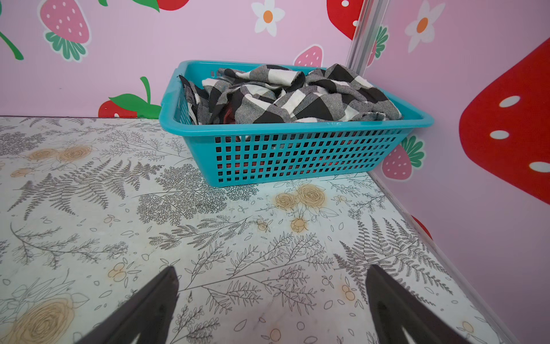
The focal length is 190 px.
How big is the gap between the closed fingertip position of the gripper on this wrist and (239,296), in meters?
0.105

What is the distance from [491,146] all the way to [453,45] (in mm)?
138

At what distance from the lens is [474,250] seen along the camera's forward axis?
238mm

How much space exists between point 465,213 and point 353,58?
0.336 meters

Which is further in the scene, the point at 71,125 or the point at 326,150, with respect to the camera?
the point at 71,125

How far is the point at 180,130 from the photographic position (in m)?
0.181

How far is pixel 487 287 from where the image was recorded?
218mm

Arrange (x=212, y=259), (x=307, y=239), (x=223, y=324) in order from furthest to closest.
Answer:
(x=307, y=239) → (x=212, y=259) → (x=223, y=324)

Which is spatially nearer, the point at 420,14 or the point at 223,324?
the point at 223,324

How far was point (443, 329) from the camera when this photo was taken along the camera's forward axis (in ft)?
0.191

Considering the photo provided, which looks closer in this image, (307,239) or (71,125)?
(307,239)

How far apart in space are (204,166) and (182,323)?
14.2 centimetres

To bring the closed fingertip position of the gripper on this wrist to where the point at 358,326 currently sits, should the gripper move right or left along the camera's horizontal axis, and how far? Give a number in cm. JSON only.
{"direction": "right", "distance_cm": 7.6}

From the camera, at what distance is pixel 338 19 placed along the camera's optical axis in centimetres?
39.2

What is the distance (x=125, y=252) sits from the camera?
0.194 m

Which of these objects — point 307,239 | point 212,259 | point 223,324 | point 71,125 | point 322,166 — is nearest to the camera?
point 223,324

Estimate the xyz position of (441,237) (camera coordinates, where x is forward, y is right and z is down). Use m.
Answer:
(0.274, 0.242, 0.093)

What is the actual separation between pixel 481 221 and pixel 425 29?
0.886ft

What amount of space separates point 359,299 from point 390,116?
0.732ft

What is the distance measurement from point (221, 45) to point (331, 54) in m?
0.236

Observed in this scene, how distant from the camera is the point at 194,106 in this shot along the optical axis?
0.920ft

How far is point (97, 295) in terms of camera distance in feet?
0.543

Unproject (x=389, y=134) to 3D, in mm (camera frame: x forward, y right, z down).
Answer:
(265, 162, -43)

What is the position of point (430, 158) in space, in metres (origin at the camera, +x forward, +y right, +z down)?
(0.292, 0.241, -0.013)

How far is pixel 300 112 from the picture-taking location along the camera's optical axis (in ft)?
0.808

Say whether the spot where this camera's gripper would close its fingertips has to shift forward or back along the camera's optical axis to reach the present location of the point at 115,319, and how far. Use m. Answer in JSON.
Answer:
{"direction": "back", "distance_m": 0.031}

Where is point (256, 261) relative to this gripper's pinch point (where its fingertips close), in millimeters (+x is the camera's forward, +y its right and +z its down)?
(108, -15, 41)
